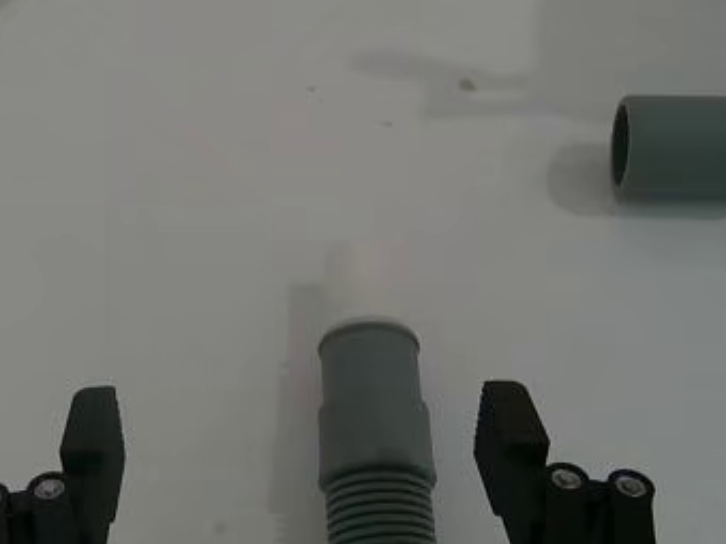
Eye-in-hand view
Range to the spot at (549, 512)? 14.0 cm
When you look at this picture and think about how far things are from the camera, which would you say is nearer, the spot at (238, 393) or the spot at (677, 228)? The spot at (238, 393)
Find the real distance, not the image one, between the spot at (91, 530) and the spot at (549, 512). 7.6 cm
